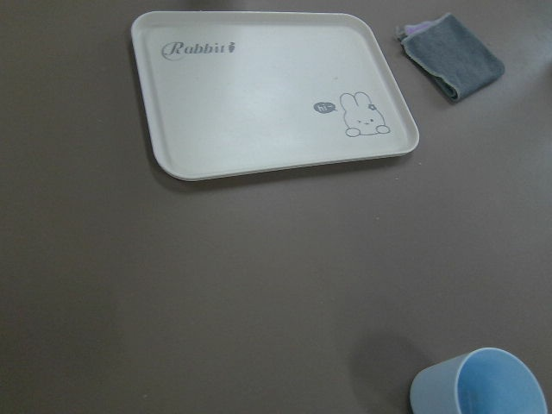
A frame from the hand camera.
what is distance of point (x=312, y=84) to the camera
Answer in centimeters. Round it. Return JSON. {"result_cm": 49}
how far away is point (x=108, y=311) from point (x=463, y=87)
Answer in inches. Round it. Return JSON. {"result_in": 20}
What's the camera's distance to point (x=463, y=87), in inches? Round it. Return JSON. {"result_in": 21}
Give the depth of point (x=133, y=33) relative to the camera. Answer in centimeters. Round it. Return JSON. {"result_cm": 44}
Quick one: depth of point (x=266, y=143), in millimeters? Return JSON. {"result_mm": 434}
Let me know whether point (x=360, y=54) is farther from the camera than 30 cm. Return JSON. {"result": true}
